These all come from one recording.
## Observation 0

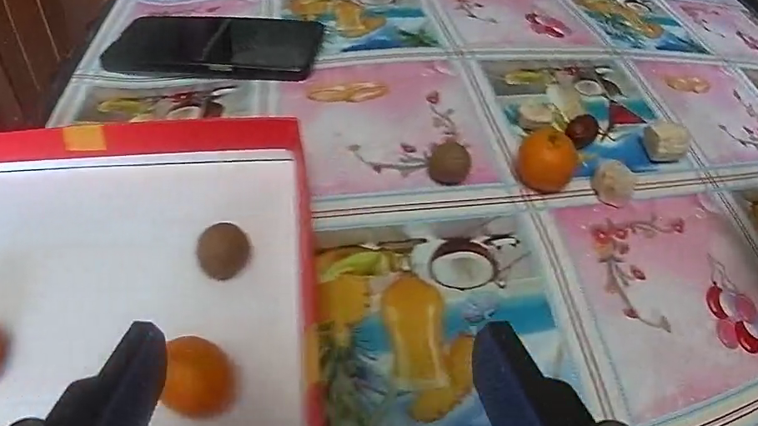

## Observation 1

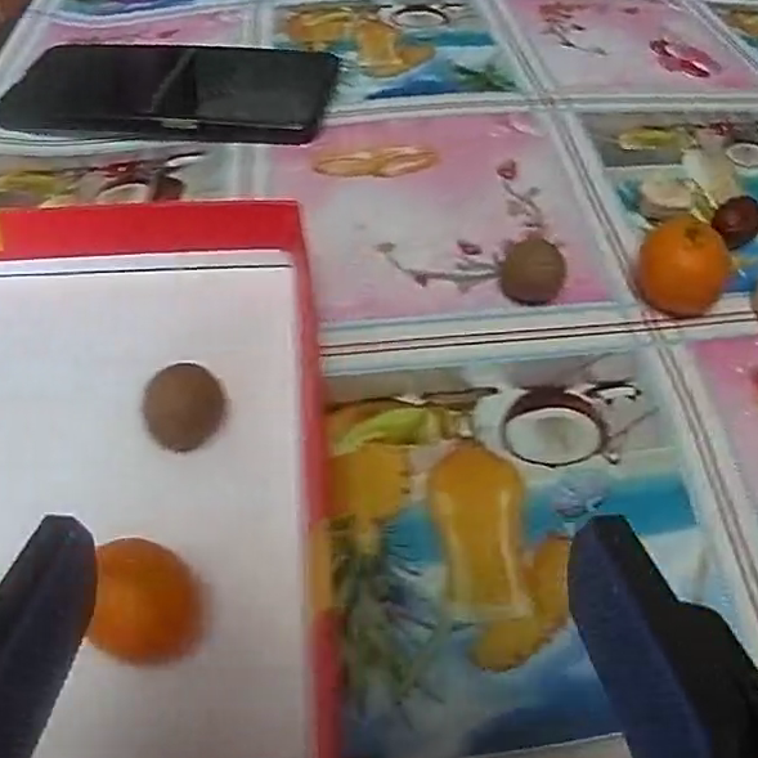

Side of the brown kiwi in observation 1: left.
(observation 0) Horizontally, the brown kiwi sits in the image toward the left.
